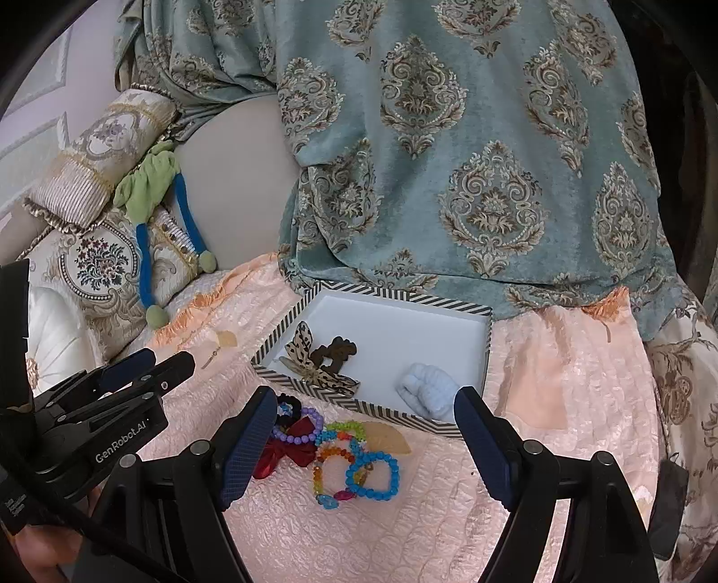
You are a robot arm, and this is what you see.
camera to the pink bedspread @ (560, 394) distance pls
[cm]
30.9 cm
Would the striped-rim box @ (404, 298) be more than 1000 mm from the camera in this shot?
no
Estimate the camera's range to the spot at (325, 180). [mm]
510 mm
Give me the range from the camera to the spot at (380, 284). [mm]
553 mm
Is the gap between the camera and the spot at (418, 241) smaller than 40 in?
yes
